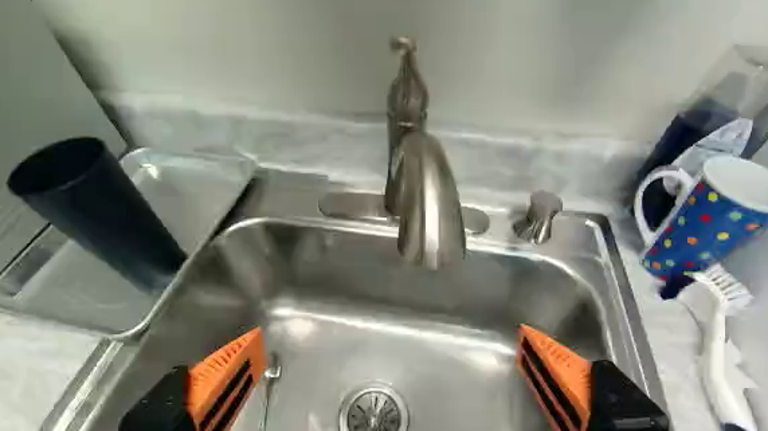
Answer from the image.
Let's figure out how wide the dark cup is.
8.4 centimeters
Please compare the tray and the dotted mug and say which is nearer to the camera.
the dotted mug
Which is the far one, the faucet @ (422, 198) or the dark cup?
the dark cup
